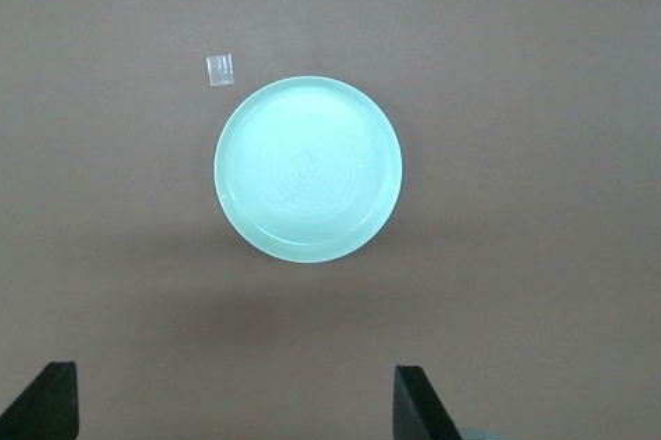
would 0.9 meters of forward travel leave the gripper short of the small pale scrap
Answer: No.
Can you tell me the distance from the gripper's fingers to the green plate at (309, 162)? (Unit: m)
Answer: Roughly 0.388 meters.
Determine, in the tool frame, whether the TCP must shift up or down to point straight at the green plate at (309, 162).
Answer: Up.
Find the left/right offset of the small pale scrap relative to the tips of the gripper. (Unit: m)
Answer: Left by 0.043 meters.
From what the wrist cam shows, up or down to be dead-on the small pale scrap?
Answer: Up.
